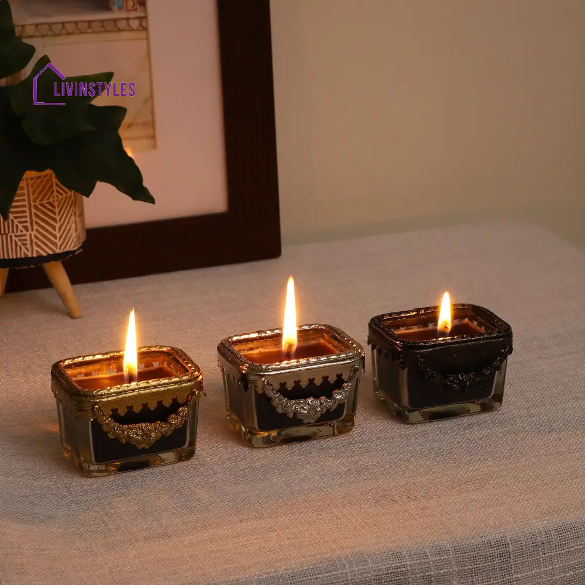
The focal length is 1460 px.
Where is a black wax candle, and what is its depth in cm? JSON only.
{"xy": [439, 362], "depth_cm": 76.5}
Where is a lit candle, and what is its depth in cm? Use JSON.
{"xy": [127, 407], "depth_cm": 72.5}
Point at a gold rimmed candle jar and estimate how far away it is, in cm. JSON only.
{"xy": [290, 384], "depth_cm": 74.5}
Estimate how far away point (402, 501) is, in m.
0.715
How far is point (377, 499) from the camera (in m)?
0.717
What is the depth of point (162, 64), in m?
1.026
